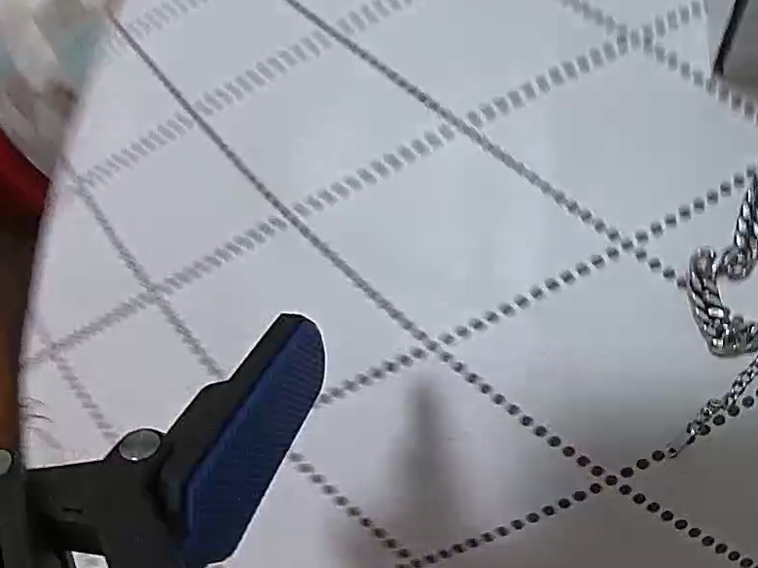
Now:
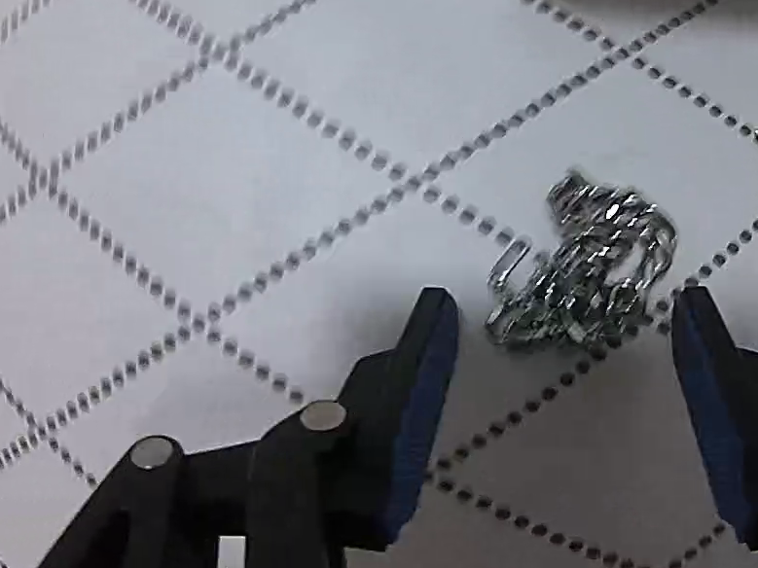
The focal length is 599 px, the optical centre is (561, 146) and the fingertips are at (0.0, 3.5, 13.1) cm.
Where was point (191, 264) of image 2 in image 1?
[427, 298]
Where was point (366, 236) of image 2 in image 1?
[586, 286]
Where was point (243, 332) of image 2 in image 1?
[472, 356]
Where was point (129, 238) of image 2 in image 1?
[370, 272]
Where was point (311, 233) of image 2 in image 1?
[537, 280]
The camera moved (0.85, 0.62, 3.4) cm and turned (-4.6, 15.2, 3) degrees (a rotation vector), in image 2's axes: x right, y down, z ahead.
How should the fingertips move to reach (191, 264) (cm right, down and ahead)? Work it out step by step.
Same point in image 1: (427, 298)
Lens distortion: too large to triangulate
Depth ≈ 11.8 cm
Right of the camera ≈ -8.6 cm
Down from the camera ≈ 2.7 cm
From the fingertips = (right, down, depth) - fingertips = (-8.6, 2.7, 11.8) - (0.0, 3.5, 13.1) = (-8.6, -0.8, -1.3) cm
Between the fingers? no
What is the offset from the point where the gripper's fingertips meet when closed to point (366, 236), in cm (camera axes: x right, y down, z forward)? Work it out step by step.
Same point in image 1: (586, 286)
Lens distortion: too large to triangulate
Depth ≈ 12.8 cm
Right of the camera ≈ -4.4 cm
Down from the camera ≈ 2.0 cm
From the fingertips = (right, down, depth) - fingertips = (-4.4, 2.0, 12.8) - (0.0, 3.5, 13.1) = (-4.4, -1.5, -0.3) cm
Between the fingers? maybe
